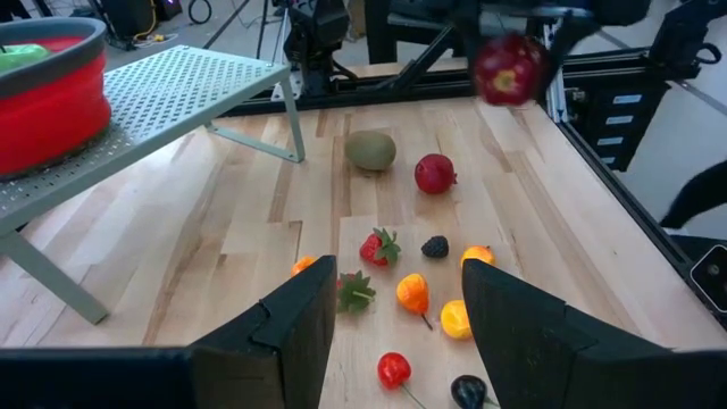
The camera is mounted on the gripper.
(1) Hey, quick question: would the kiwi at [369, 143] be too wide for the gripper if the fingers open to 5 cm?
Solution: yes
(2) Is the red fruit at [435, 175] too wide to be grasped by fingers that can open only to 3 cm?
Solution: yes
(3) To reach the dark berry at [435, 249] in this image, which way should the kiwi go vertically?
Solution: down
(4) Quick one: in the image, is the dark berry down or up from the red fruit at [435, 175]?
Solution: down
